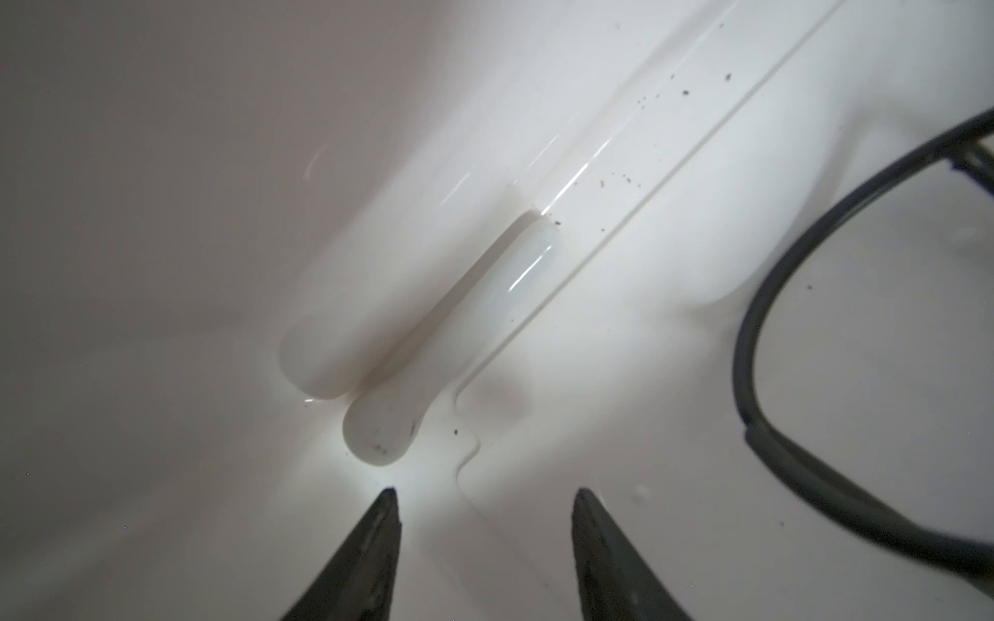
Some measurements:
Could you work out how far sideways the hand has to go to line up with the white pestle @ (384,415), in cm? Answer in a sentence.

In the left-right direction, the white pestle @ (384,415) is displaced from the claw by 3.4 centimeters left.

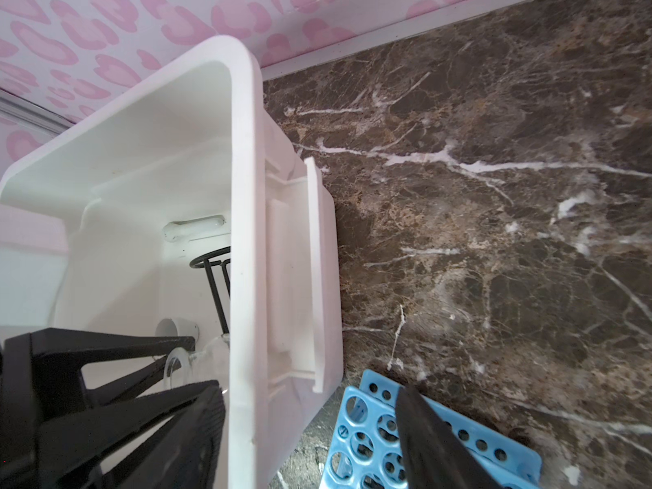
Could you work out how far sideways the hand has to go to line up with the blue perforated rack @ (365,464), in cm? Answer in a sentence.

In the left-right direction, the blue perforated rack @ (365,464) is displaced from the claw by 4.2 centimeters right.

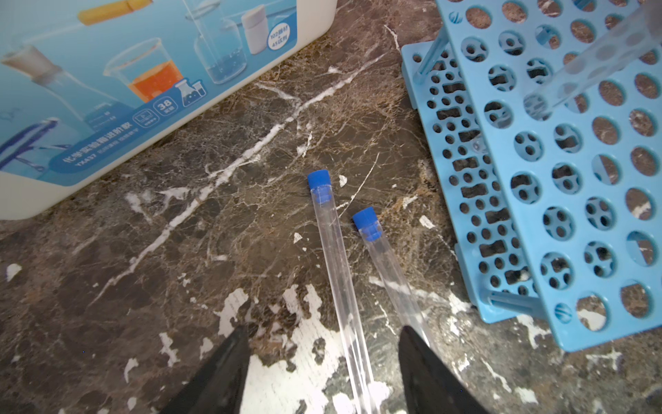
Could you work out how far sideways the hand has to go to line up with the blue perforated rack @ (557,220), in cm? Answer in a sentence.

In the left-right direction, the blue perforated rack @ (557,220) is displaced from the claw by 12.4 centimeters right.

